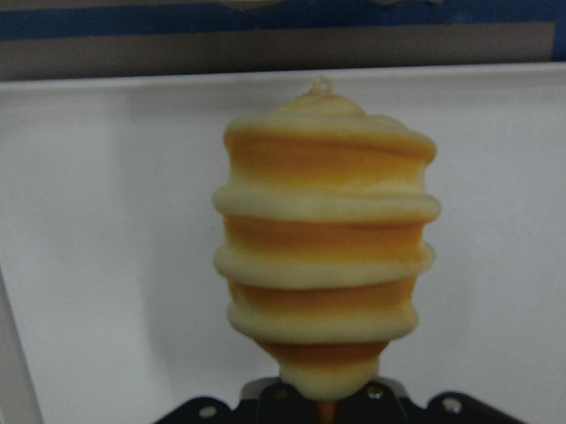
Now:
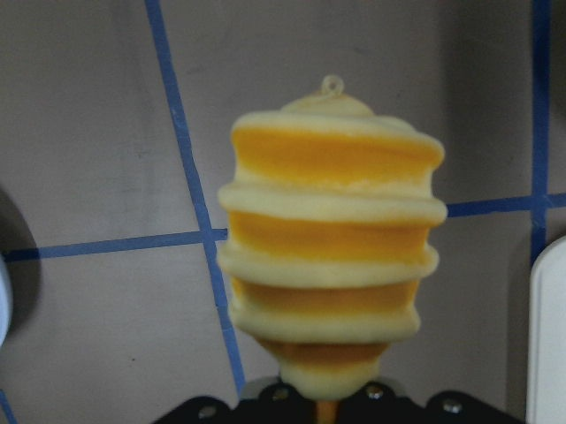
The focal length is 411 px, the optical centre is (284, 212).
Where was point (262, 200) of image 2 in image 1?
moved
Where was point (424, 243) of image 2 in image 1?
moved
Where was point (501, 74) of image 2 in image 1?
out of view
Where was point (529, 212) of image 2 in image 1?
out of view
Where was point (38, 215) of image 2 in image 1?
out of view
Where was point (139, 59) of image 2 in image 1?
out of view
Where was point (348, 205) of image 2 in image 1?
moved
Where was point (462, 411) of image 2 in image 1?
on the gripper
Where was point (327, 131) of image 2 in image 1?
moved
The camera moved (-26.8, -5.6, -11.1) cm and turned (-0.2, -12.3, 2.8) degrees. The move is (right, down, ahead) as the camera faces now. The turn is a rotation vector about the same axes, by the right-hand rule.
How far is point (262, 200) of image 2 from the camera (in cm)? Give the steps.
Same point in image 1: it moved, so can't triangulate
Depth ≈ 10.7 cm
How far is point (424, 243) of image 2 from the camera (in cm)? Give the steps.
Same point in image 1: it moved, so can't triangulate
Depth ≈ 14.5 cm
